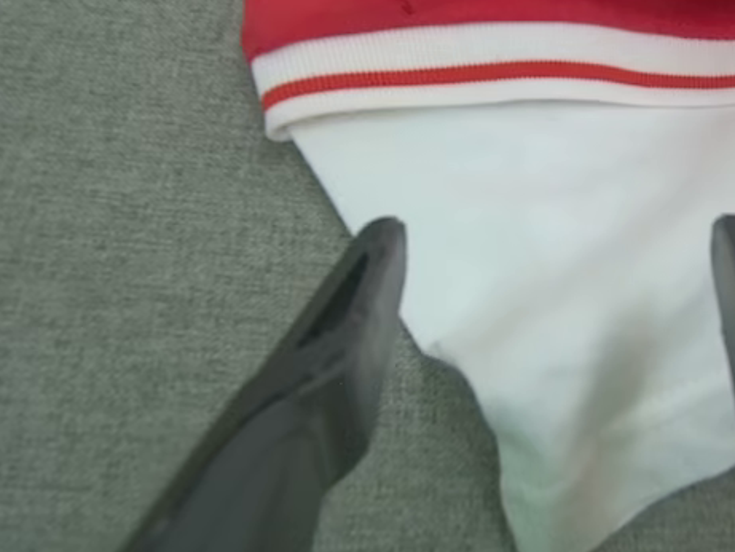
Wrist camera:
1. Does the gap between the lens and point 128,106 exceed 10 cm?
Yes
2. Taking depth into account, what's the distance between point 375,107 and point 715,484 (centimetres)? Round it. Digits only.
9
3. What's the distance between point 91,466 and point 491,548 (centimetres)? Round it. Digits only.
6
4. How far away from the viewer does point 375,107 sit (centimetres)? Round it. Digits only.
15
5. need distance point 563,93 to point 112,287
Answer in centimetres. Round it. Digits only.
9
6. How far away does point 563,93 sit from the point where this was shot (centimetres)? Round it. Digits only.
15
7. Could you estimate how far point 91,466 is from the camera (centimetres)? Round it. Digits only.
13
